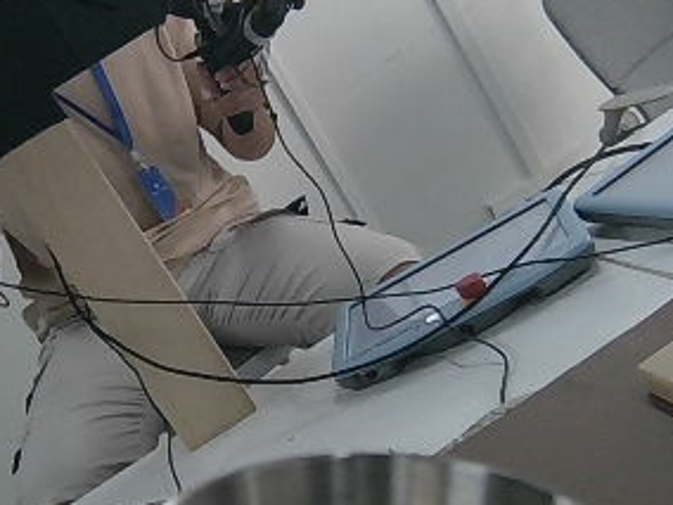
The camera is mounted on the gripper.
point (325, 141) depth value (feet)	8.6
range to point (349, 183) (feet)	8.7
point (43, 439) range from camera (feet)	4.7
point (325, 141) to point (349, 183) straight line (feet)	0.4
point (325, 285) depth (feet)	4.8
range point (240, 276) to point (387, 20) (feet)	4.0
